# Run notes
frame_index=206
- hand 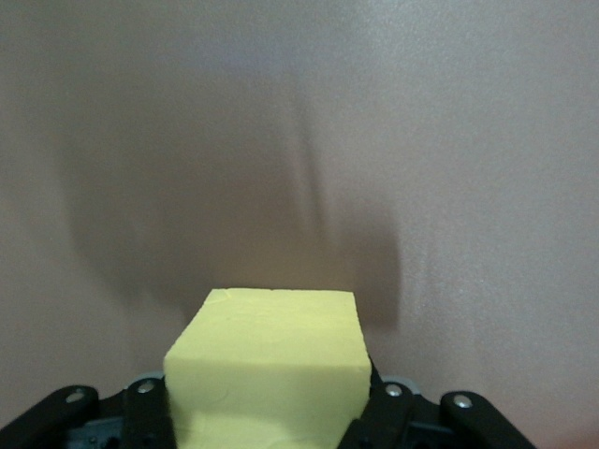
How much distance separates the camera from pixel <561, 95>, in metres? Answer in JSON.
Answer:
{"result_m": 0.138}
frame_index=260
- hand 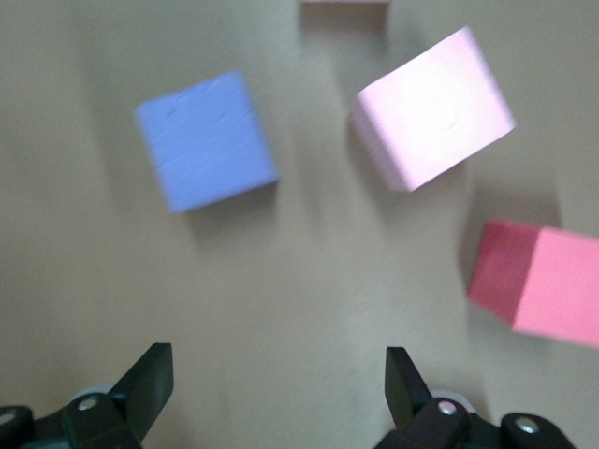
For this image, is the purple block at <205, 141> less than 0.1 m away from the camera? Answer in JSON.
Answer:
{"result": false}
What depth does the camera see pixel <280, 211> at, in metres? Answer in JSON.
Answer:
{"result_m": 0.257}
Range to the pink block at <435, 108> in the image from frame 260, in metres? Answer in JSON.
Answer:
{"result_m": 0.191}
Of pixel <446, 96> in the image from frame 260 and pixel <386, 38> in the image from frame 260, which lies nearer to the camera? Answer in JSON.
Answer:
{"result": "pixel <446, 96> in the image from frame 260"}
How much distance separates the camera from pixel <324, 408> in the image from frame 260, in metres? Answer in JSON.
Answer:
{"result_m": 0.273}
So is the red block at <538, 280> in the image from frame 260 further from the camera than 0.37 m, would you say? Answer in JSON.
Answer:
{"result": false}
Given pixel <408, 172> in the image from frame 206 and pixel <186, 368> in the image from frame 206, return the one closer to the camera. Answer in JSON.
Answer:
{"result": "pixel <186, 368> in the image from frame 206"}
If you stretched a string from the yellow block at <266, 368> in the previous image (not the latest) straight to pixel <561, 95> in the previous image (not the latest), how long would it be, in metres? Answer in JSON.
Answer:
{"result_m": 0.148}
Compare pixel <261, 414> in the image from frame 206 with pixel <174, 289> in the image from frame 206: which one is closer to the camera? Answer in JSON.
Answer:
{"result": "pixel <261, 414> in the image from frame 206"}
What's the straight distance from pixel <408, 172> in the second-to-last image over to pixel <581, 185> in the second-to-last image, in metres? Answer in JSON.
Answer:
{"result_m": 0.068}
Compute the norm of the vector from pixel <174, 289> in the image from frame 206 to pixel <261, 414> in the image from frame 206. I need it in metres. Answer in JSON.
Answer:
{"result_m": 0.078}
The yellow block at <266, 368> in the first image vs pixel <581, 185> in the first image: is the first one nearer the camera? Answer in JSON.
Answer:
{"result": true}
